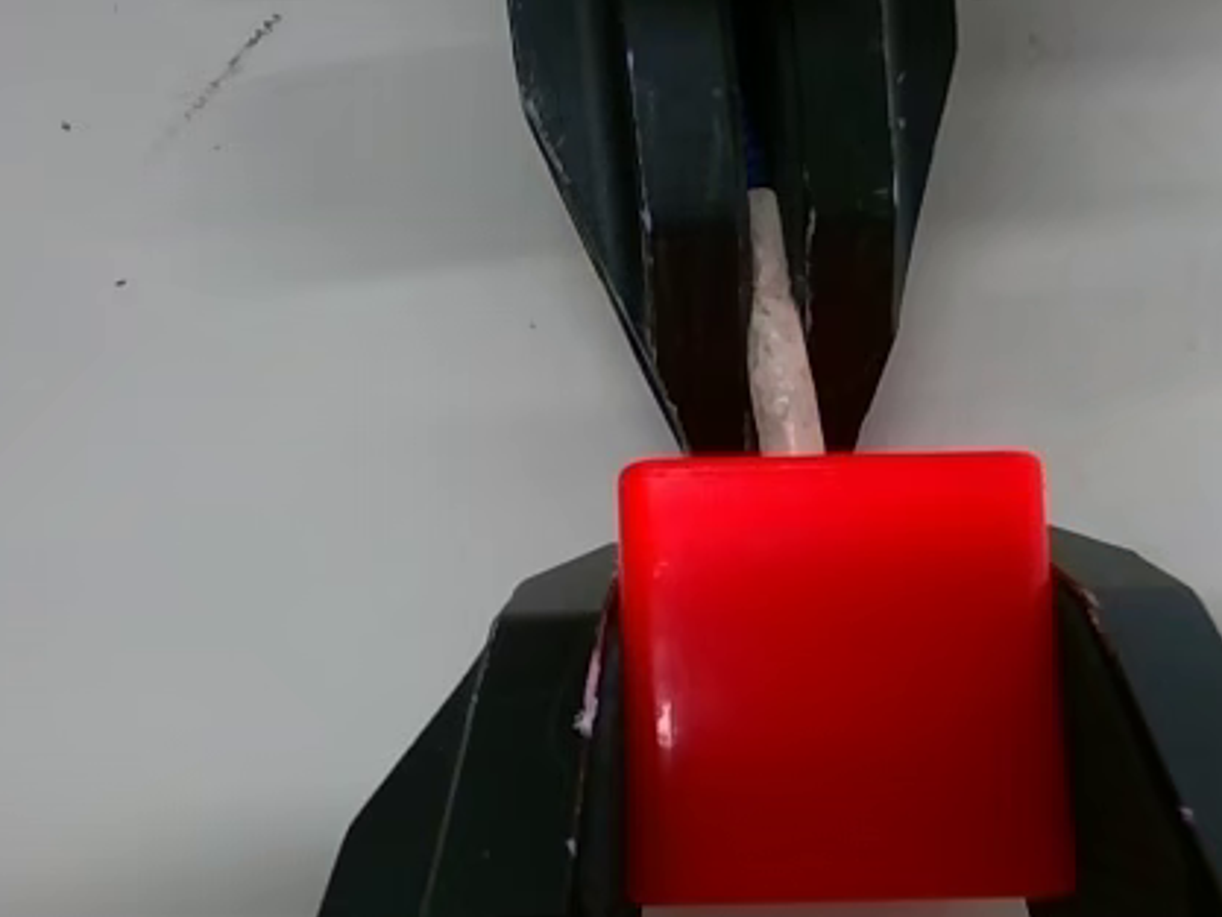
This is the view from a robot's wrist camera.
Q: Tell me if the red block seen at 839,681 would slide into a 6.4 centimeters opening without touching the sides.
a) Yes
b) No
A: a
